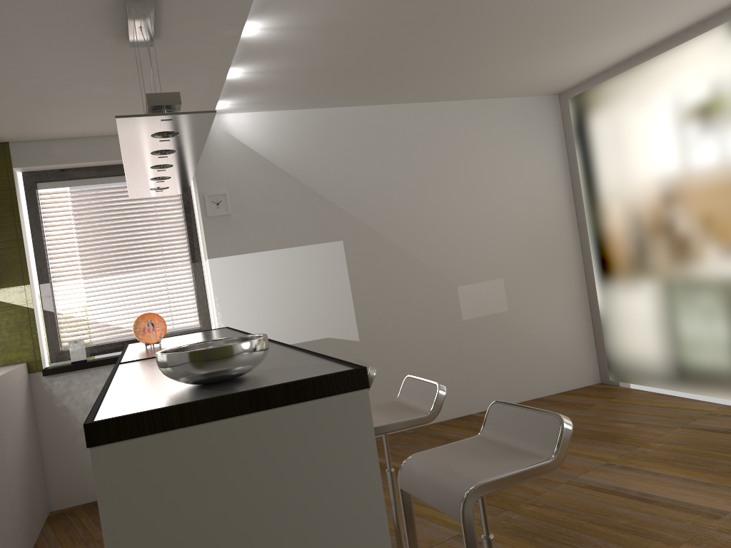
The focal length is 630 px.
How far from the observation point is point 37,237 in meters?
4.72

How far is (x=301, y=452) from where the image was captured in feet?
5.04

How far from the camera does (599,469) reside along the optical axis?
377 centimetres

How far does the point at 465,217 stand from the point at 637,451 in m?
2.43

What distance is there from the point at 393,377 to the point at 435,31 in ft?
9.08

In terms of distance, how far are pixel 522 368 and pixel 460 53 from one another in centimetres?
284

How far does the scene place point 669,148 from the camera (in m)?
4.82

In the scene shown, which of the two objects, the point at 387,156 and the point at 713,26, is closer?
the point at 713,26

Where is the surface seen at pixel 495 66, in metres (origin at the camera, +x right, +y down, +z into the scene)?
(0.98, -1.56, 4.77)

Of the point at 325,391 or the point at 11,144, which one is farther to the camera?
the point at 11,144

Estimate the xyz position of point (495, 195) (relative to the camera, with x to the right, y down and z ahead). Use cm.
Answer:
(117, -70, 571)

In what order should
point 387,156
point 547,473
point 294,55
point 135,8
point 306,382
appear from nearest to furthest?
1. point 306,382
2. point 547,473
3. point 135,8
4. point 294,55
5. point 387,156

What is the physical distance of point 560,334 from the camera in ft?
19.2

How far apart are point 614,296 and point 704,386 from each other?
3.56ft

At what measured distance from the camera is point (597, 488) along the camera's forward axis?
11.4 feet

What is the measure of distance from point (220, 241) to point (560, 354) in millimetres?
3239

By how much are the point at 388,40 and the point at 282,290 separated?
2.10m

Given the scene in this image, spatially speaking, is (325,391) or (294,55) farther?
(294,55)

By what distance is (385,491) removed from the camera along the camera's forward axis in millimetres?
3940

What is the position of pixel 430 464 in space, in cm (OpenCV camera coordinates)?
(21, 60, 200)

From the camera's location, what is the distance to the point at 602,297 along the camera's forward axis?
5.77m

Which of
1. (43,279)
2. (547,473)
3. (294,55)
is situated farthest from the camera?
(43,279)

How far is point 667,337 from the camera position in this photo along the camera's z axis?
5.11 m
